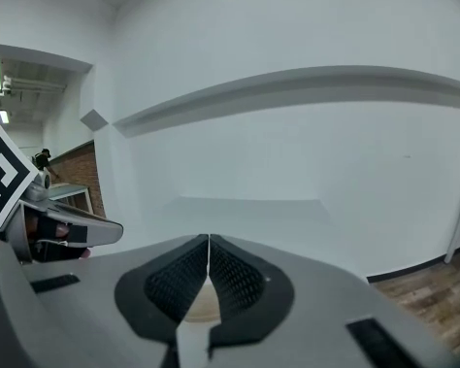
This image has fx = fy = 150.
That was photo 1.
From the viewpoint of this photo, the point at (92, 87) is 82.1 cm away.
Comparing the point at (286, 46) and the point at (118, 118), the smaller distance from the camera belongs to the point at (286, 46).
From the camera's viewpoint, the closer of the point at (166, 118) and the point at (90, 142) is the point at (166, 118).
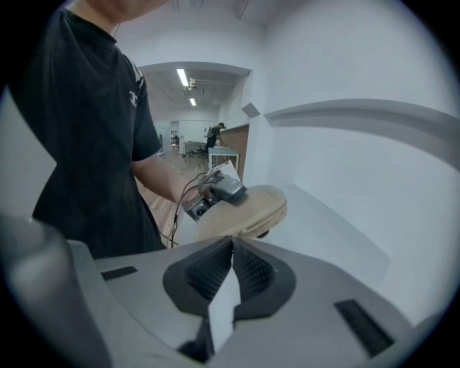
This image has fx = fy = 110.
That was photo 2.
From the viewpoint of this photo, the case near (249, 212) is 12.3 cm away.
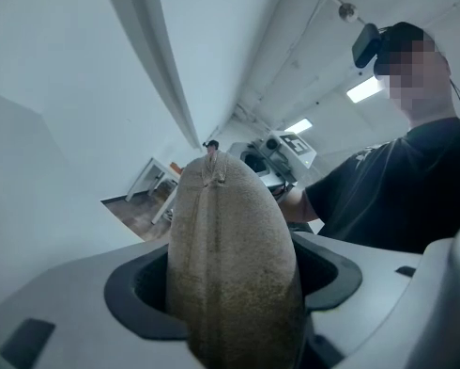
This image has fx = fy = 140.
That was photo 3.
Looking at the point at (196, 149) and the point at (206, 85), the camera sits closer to the point at (206, 85).
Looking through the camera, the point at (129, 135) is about 107.1 cm away.
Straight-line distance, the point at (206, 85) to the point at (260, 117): 280.8 cm.
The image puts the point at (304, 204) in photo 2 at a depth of 70.1 cm.
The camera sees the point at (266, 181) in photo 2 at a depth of 161.8 cm.
